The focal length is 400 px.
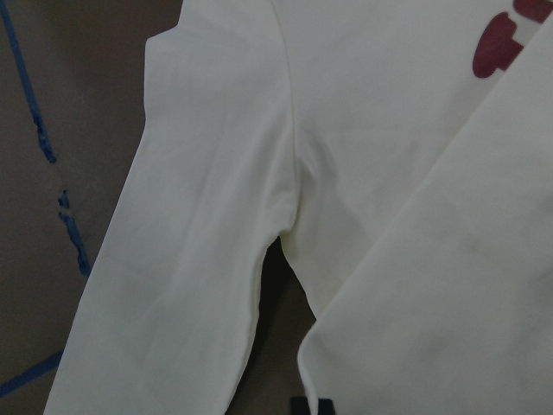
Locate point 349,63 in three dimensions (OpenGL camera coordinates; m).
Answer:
(0.042, 0.082, -0.231)

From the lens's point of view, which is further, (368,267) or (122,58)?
(122,58)

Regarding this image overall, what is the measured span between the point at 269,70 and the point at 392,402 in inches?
7.81

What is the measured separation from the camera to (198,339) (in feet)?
0.84

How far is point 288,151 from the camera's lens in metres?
0.24

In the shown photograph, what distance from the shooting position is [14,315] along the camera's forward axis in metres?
0.34

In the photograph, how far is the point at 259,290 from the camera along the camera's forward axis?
24.0 cm

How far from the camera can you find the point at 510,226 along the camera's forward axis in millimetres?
184

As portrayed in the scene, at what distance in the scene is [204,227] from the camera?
262 mm

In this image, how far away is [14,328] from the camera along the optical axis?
1.104 feet

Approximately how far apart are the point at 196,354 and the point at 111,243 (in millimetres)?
106

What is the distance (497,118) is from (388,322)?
11.0 centimetres

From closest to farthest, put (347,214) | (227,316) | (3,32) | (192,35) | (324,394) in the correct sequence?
1. (324,394)
2. (347,214)
3. (227,316)
4. (192,35)
5. (3,32)

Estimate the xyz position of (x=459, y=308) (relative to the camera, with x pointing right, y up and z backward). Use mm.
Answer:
(86, -48, -189)

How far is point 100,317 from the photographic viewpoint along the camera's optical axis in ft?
0.96

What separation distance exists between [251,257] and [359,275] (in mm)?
72

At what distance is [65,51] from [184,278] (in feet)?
0.73

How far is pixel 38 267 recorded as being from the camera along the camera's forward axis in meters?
0.33

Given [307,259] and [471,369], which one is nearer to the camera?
[471,369]

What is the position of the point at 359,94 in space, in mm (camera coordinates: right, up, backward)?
(46, 63, -227)

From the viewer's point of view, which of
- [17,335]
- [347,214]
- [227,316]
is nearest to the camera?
[347,214]
